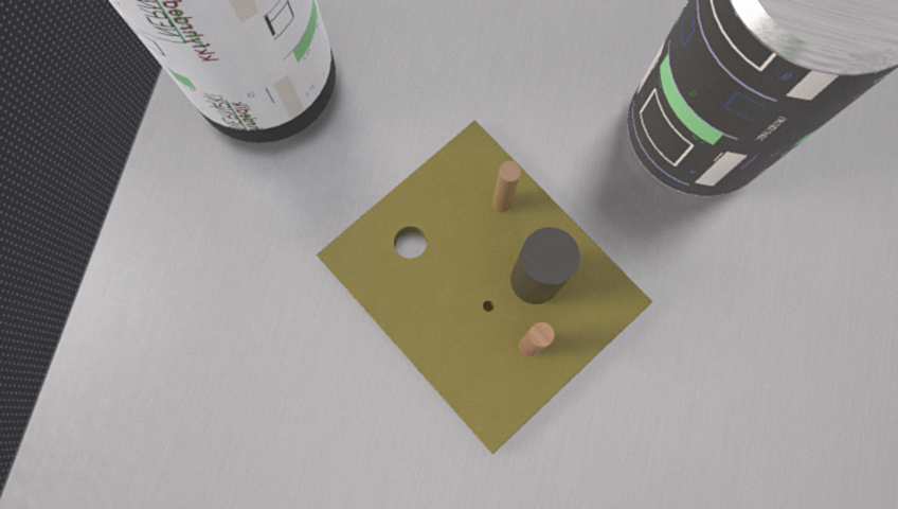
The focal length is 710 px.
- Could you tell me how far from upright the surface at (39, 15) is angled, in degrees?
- 0 degrees.
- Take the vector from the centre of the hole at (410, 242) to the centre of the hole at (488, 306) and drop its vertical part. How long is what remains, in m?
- 0.043 meters.
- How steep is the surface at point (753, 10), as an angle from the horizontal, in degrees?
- 45 degrees.
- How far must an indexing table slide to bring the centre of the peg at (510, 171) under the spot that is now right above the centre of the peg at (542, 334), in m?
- 0.062 meters.
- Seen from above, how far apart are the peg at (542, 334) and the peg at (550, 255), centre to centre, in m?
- 0.028 meters.
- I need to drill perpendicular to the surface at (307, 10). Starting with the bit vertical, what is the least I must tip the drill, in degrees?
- 90 degrees.
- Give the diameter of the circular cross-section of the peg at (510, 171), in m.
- 0.008 meters.
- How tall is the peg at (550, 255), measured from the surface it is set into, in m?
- 0.045 meters.
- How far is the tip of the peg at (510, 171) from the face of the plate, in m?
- 0.041 meters.
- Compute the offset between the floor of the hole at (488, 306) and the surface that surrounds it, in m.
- 0.006 meters.
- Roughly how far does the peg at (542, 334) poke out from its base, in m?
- 0.040 meters.
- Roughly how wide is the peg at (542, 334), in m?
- 0.009 meters.
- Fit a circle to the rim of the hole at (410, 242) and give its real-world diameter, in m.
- 0.014 meters.
